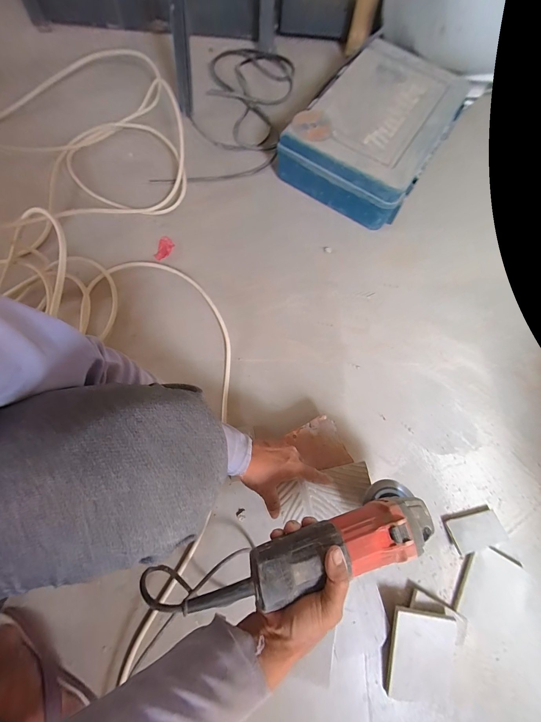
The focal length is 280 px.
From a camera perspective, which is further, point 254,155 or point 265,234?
point 254,155

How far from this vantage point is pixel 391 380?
0.58 meters

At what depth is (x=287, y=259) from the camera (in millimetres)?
639

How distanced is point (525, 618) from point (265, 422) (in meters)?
0.53

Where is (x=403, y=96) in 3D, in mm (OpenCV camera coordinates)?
(315, -627, 667)

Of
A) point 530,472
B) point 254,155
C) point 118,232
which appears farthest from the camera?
point 254,155

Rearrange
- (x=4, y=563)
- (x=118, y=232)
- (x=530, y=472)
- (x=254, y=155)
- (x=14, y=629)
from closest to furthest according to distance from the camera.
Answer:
1. (x=4, y=563)
2. (x=14, y=629)
3. (x=530, y=472)
4. (x=118, y=232)
5. (x=254, y=155)

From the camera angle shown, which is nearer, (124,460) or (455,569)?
(124,460)

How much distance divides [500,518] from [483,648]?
0.20 meters

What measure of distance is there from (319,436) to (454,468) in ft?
0.90

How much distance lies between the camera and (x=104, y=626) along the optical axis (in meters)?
0.44

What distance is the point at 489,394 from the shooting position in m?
0.57

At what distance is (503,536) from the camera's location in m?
0.48

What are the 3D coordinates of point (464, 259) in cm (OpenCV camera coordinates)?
(45.1, -23.5, 65.4)

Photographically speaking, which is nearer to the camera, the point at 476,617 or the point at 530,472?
the point at 476,617

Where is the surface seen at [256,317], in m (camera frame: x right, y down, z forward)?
(-0.029, -0.092, 0.599)

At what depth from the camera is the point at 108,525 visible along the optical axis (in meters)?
0.15

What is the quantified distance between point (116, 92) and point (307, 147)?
1.750 feet

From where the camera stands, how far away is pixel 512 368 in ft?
1.93

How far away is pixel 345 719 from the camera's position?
41.6cm

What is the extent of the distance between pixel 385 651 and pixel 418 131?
991 mm

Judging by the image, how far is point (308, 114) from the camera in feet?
2.05

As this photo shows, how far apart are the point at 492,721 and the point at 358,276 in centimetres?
77.6
